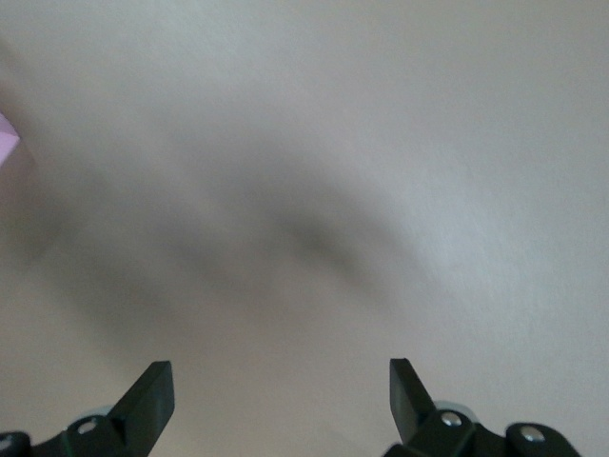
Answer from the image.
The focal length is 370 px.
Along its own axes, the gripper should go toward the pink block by 284 millimeters to the left and 127 millimeters up.
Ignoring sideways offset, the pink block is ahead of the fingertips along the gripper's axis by 221 millimeters.
